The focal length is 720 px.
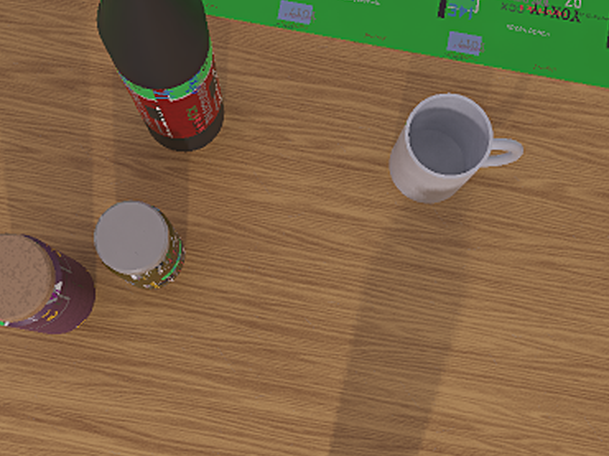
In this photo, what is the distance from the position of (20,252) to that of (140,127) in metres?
0.20

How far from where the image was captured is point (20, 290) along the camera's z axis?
532 millimetres

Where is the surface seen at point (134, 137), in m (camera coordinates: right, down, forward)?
(-0.162, -0.086, 0.695)

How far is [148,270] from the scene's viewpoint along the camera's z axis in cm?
58.4

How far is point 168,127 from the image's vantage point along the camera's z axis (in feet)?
2.06

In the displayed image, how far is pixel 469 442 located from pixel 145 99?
1.344 feet

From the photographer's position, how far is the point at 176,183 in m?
0.69

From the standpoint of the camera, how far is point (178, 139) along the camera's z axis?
657 millimetres

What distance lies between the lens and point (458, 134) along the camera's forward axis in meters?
0.68

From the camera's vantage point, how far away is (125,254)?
57.5 cm

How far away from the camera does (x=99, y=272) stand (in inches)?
26.27

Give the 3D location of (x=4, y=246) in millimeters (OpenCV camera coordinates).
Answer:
(-225, 13, 538)

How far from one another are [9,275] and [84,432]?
182 millimetres

